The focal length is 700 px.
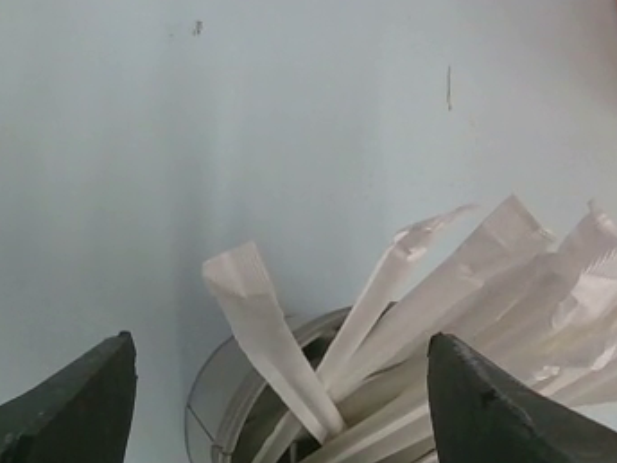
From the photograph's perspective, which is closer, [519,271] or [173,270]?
[519,271]

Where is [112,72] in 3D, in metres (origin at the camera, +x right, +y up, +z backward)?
(-0.097, 0.078, -0.346)

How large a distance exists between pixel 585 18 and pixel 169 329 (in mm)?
297

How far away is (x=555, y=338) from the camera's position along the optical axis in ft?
0.53

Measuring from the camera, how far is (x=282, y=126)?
0.36m

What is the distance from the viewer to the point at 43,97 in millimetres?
336

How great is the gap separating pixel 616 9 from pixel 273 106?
0.719ft

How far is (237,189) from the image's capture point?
0.35 meters

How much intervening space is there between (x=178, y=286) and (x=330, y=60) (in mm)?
143

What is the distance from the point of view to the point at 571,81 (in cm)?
40.8

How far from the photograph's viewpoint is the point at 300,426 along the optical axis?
0.803ft

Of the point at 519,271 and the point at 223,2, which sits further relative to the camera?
the point at 223,2

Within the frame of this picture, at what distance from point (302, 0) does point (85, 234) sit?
6.55 inches

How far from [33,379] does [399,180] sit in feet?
0.68

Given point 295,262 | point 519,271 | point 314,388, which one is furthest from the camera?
point 295,262

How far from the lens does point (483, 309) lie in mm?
177

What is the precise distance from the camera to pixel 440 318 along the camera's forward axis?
18.9cm

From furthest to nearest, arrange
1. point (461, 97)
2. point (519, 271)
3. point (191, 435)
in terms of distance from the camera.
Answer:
point (461, 97), point (191, 435), point (519, 271)

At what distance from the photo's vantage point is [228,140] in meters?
0.35

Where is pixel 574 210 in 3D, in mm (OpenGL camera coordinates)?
(147, 11, -393)

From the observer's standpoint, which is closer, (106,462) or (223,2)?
(106,462)

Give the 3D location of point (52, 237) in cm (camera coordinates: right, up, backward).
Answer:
(-12.0, -0.3, -32.5)

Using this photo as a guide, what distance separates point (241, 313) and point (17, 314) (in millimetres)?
201
